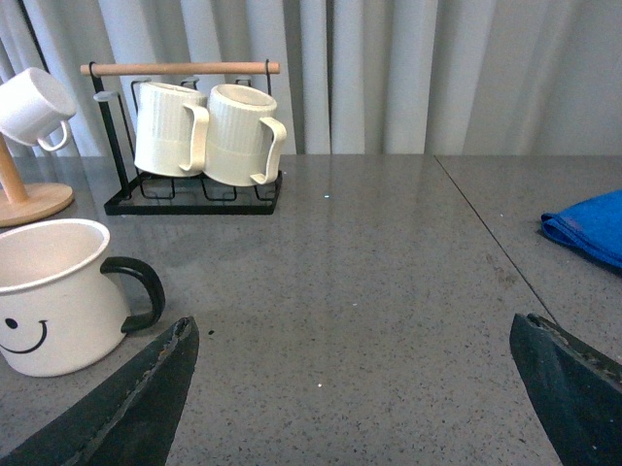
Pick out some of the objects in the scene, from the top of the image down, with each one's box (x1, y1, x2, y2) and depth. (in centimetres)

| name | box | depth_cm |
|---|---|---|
| black metal mug rack | [81, 60, 283, 216] | 56.6 |
| white mug | [0, 68, 76, 151] | 45.7 |
| white mug | [134, 83, 209, 177] | 44.0 |
| white mug | [190, 84, 287, 186] | 43.5 |
| wooden mug stand | [0, 134, 74, 227] | 53.3 |
| blue cloth | [541, 190, 622, 268] | 41.5 |
| white mug | [0, 219, 165, 377] | 25.2 |

